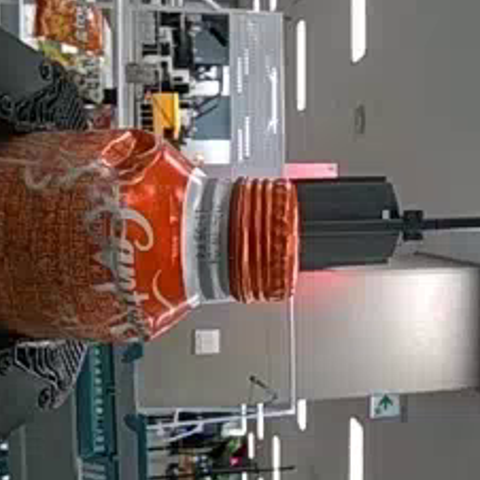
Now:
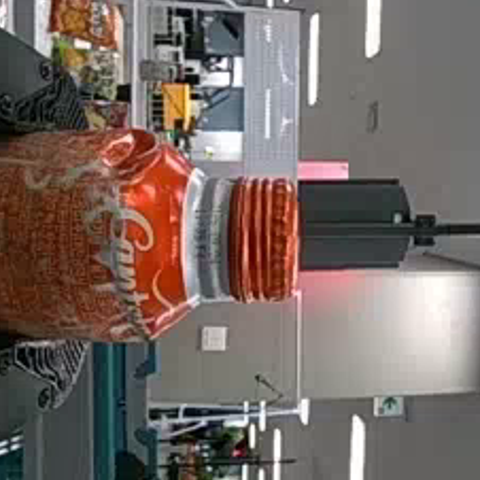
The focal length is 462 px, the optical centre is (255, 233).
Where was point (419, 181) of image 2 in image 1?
[405, 180]
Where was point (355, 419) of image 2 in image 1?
[353, 421]
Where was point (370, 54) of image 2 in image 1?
[356, 58]
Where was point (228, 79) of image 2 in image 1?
[217, 88]
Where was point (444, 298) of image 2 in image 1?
[435, 295]
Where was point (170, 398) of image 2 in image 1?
[164, 403]
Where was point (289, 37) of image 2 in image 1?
[274, 38]
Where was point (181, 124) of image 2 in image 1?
[171, 132]
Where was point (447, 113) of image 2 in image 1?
[432, 113]
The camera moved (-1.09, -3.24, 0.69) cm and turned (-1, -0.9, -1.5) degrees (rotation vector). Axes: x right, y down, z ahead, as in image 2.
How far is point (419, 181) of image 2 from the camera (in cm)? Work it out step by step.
In image 1: (405, 180)
Lens distortion: small
With the camera's turn undone = (405, 180) rotated by (1, 0.9, 1.5) degrees = (415, 176)
Shift in y = 176 − 181 = -5 px, too small to triangulate
Depth by eye ≈ 348.8 cm
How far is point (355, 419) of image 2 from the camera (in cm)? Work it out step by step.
In image 1: (353, 421)
Lens distortion: small
With the camera's turn undone = (353, 421) rotated by (1, 0.9, 1.5) degrees = (355, 415)
Shift in y = 415 − 419 = -4 px, too small to triangulate
Depth by eye ≈ 470.6 cm
